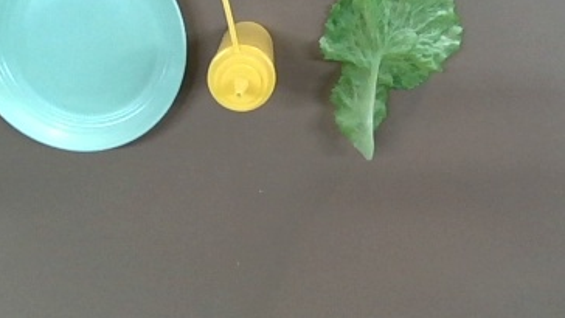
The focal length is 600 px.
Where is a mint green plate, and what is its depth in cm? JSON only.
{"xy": [75, 41], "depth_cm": 55.2}
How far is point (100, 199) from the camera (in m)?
0.600
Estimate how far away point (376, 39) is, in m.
0.532
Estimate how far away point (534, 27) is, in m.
0.547
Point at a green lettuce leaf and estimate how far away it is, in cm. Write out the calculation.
Location: (393, 33)
Opposite edges: (331, 14), (418, 83)
Size in the image = sqrt((418 - 331)**2 + (83 - 14)**2) = 111 px
True size ~ 10.4 cm
Distance = focal length * true size / size in the image = 600 * 10.4 / 111 = 56.2 cm
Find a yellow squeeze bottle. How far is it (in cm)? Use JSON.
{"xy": [241, 69], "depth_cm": 41.0}
